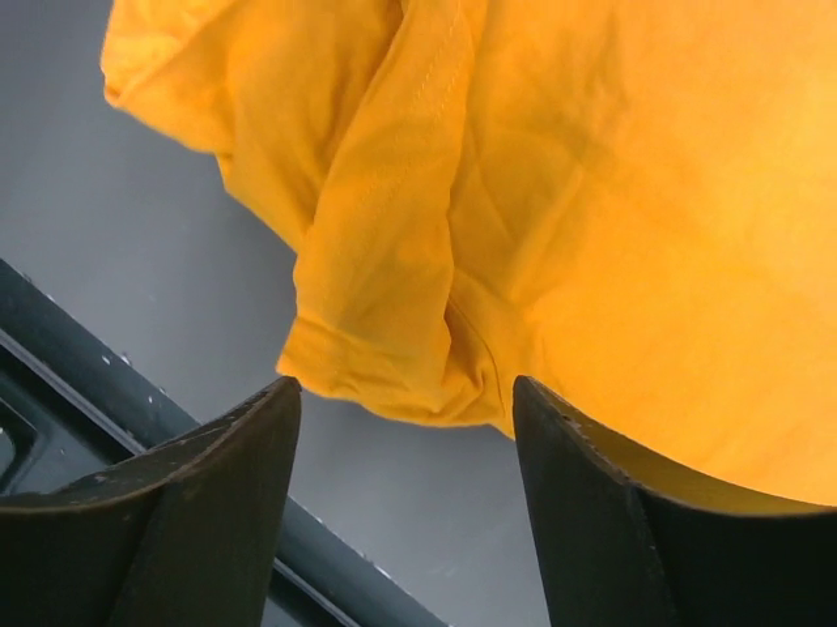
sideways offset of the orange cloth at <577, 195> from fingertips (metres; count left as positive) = -0.06
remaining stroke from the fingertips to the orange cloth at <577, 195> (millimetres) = 65
